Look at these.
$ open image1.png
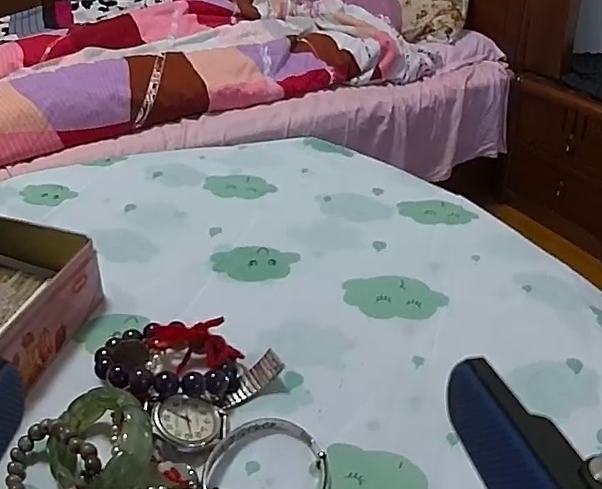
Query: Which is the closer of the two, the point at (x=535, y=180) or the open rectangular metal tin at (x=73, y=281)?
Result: open rectangular metal tin at (x=73, y=281)
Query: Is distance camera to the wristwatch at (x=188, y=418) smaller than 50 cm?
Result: Yes.
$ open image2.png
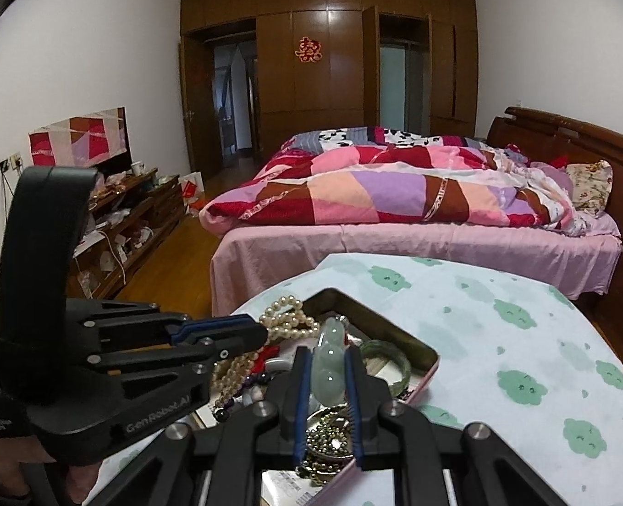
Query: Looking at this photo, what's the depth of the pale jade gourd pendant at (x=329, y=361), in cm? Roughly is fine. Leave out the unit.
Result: 12
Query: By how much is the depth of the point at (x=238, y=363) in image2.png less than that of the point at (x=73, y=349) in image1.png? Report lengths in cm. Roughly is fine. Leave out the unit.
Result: 13
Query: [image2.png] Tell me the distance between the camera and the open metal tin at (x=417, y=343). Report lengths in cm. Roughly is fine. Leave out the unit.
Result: 24
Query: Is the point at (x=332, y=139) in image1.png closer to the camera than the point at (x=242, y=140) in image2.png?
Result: Yes.
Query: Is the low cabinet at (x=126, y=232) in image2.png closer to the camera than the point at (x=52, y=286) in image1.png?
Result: No.
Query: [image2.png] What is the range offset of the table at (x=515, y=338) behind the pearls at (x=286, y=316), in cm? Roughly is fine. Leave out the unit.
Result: 8
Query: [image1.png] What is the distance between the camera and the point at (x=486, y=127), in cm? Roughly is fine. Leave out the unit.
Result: 151
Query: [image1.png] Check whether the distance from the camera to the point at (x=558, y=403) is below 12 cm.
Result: No.
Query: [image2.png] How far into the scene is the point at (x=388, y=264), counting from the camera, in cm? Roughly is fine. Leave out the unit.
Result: 41
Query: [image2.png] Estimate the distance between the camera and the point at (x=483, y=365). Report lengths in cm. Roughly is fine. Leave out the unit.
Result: 25
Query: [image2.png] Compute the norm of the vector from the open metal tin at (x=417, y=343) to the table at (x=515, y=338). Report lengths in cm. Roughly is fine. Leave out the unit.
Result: 16
